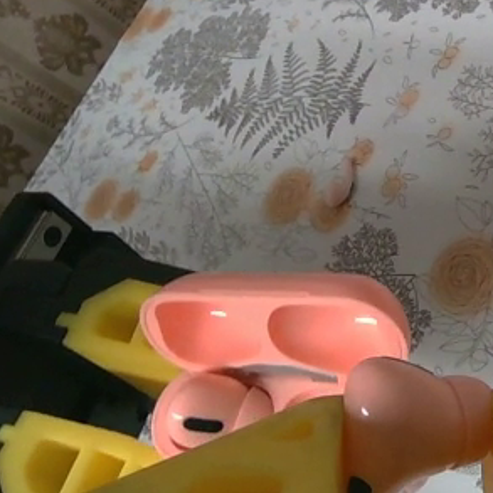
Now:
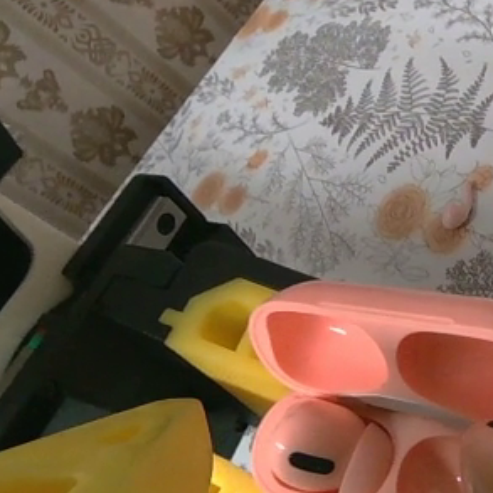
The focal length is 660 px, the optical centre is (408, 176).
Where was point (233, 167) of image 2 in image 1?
[124, 172]
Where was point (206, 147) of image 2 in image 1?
[96, 155]
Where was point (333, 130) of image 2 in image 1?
[220, 123]
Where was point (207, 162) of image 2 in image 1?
[99, 170]
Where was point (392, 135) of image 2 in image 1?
[276, 121]
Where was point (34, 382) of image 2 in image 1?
moved
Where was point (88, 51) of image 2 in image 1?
out of view
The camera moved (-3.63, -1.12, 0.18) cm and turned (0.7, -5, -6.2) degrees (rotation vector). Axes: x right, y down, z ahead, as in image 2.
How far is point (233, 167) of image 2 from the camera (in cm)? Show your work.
Same point in image 1: (124, 172)
Lens distortion: small
Without the rotation = (124, 172) rotated by (-0.7, 5, 6.2) degrees = (191, 153)
Parallax in x = 191 - 233 = -42 px
Pixels from centre = 191 - 408 = -217 px
Depth = (focal length × move right - pixels from centre × move ahead) / parallax = (660 × (-3.63) - (-217) × 0.18) / (-42) = (-2395.8 - (-39.06)) / (-42) = -2356.74 / (-42) = 56.1 cm
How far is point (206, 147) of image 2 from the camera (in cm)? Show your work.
Same point in image 1: (96, 155)
Lens distortion: small
Without the rotation = (96, 155) rotated by (-0.7, 5, 6.2) degrees = (167, 134)
Parallax in x = 167 - 206 = -39 px
Pixels from centre = 167 - 408 = -241 px
Depth = (focal length × move right - pixels from centre × move ahead) / parallax = (660 × (-3.63) - (-241) × 0.18) / (-39) = (-2395.8 - (-43.38)) / (-39) = -2352.42 / (-39) = 60.3 cm
